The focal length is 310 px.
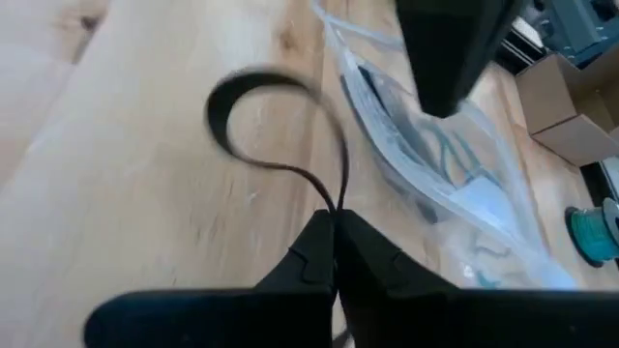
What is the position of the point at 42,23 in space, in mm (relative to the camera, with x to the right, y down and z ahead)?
(-124, -69, 144)

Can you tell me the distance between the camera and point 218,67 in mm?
185

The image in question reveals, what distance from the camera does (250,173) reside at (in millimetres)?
169

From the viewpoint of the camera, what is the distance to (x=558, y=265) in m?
0.29

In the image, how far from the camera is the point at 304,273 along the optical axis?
0.208ft

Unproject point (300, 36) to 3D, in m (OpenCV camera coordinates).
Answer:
(-0.006, -0.102, 0.234)

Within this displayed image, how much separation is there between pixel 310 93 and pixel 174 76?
0.288 feet

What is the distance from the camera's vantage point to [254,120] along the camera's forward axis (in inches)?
7.23

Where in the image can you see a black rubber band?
[272, 116]

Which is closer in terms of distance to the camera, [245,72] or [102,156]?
[102,156]

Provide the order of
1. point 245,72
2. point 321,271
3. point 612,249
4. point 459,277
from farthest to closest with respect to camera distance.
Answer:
point 612,249 → point 459,277 → point 245,72 → point 321,271

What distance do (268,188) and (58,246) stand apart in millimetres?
92

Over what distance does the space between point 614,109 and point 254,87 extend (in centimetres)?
42.9

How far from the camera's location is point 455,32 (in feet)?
0.30

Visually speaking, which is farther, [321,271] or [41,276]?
[41,276]

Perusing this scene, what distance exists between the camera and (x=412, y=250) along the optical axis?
0.679 feet

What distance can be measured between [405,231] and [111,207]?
0.17 m

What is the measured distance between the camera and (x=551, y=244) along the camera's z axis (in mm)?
303
